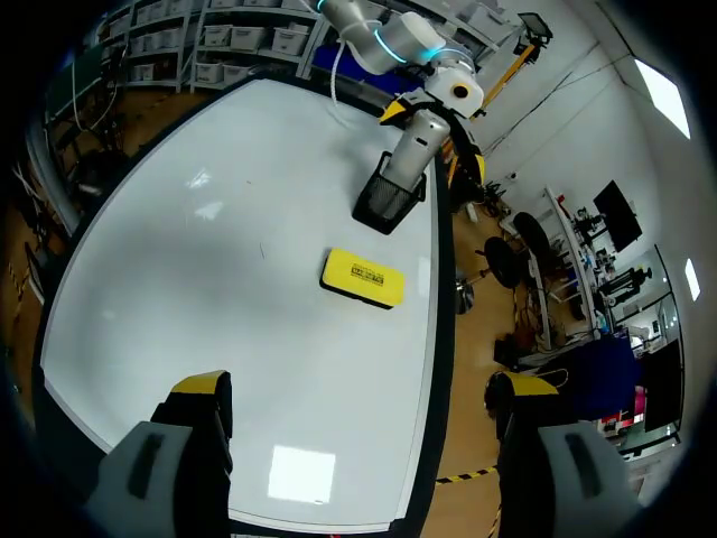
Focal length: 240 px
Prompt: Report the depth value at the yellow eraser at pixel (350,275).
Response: Somewhere near 29.6 cm.

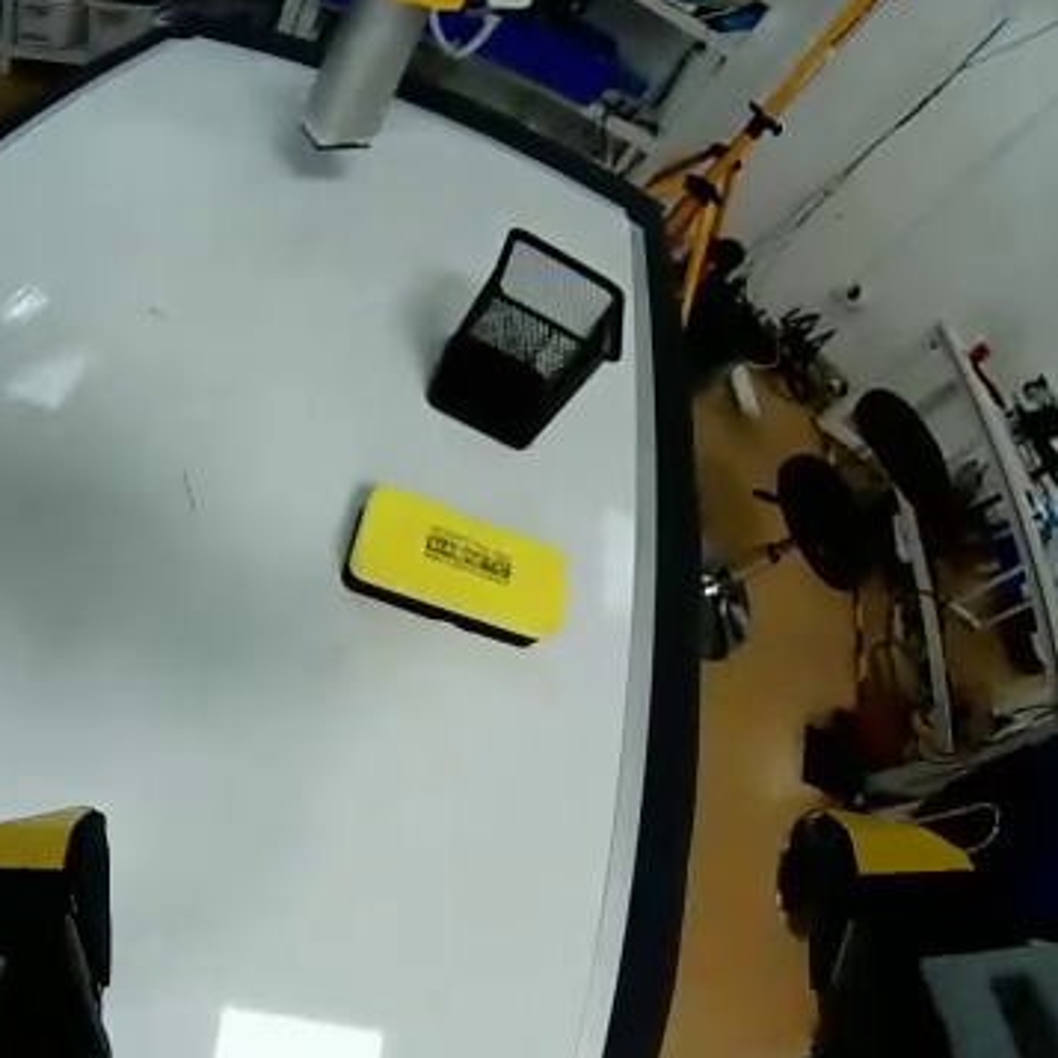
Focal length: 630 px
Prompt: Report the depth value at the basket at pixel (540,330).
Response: Somewhere near 30.3 cm.

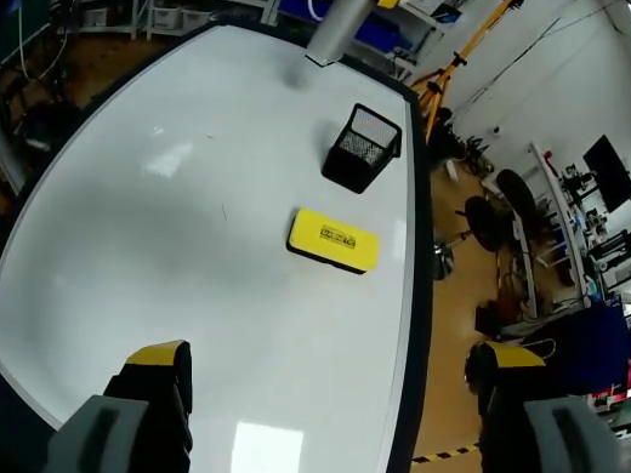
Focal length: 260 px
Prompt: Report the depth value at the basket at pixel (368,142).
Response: Somewhere near 30.0 cm.

